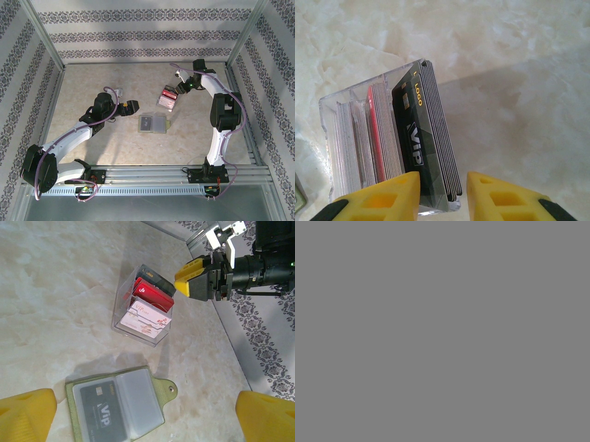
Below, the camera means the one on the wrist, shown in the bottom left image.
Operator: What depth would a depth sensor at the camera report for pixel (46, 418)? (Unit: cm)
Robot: 9
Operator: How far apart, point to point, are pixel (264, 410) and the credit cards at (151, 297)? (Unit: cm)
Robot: 29
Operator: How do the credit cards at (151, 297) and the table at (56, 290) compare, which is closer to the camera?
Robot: table
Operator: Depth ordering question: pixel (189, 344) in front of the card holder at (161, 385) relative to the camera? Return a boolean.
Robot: False
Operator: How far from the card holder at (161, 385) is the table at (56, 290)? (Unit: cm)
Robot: 25
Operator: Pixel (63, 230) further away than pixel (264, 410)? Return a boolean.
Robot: True
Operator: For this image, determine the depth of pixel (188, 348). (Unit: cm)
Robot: 46
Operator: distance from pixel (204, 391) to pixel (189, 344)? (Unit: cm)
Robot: 12
